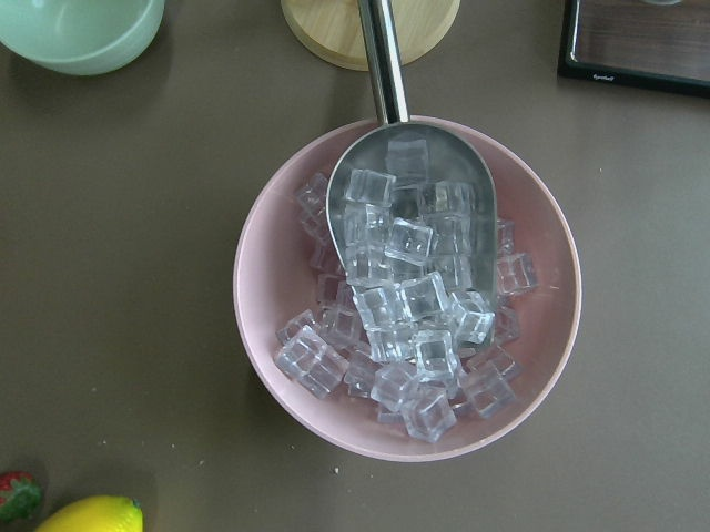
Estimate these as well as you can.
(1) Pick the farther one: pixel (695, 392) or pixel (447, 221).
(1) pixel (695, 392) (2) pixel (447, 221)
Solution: 1
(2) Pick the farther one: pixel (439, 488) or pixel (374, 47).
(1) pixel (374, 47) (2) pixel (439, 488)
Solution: 2
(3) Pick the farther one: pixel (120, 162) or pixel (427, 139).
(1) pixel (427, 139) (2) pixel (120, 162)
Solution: 2
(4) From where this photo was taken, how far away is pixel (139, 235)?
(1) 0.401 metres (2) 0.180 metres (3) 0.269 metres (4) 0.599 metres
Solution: 1
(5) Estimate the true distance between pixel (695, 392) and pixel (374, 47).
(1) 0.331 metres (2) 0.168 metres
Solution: 1
